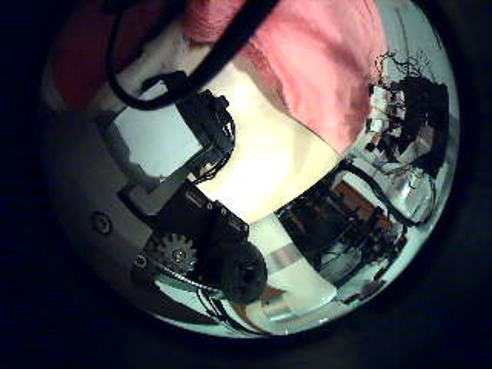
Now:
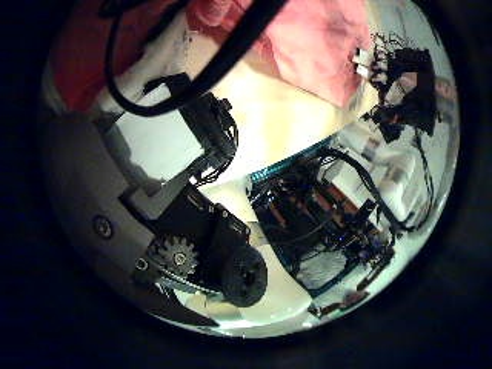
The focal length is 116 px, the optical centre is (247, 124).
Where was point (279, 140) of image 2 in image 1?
[306, 179]
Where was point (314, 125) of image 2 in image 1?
[334, 156]
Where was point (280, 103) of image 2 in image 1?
[311, 156]
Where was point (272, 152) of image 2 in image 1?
[301, 188]
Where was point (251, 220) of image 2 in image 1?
[288, 243]
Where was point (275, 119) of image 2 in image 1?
[306, 167]
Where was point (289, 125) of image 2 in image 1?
[316, 166]
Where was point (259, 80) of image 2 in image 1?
[297, 148]
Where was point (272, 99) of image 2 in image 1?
[306, 156]
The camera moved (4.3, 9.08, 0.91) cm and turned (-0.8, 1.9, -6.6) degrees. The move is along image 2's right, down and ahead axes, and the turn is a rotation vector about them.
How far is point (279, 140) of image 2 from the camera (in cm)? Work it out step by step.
Same point in image 1: (306, 179)
Lens distortion: too large to triangulate
Depth by eye ≈ 19.8 cm
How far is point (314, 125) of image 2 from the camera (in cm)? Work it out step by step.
Same point in image 1: (334, 156)
Lens distortion: too large to triangulate
Depth by eye ≈ 22.0 cm
